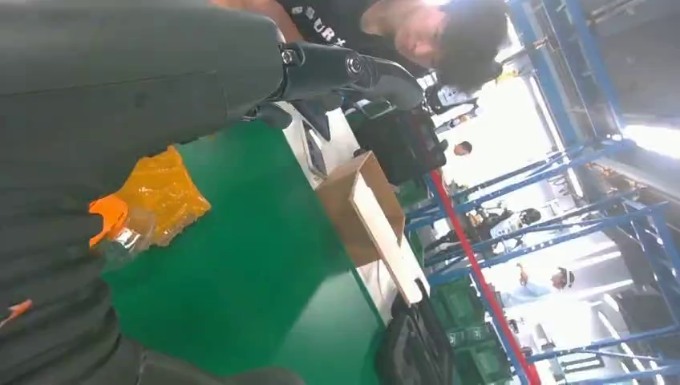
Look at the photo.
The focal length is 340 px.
Operator: Measure how far the spot at pixel (477, 331) and the spot at pixel (261, 131) are from each other.
(A) 26.3 feet
(B) 8.6 feet
(C) 18.1 feet
(D) 12.5 feet
Robot: B
Operator: I need to know which of the spot at pixel (477, 331) and the spot at pixel (261, 131) is farther from the camera.
(A) the spot at pixel (477, 331)
(B) the spot at pixel (261, 131)
Robot: A
Operator: What's the range from the camera to the spot at pixel (481, 366)?
(A) 8.5 feet
(B) 13.8 feet
Robot: A
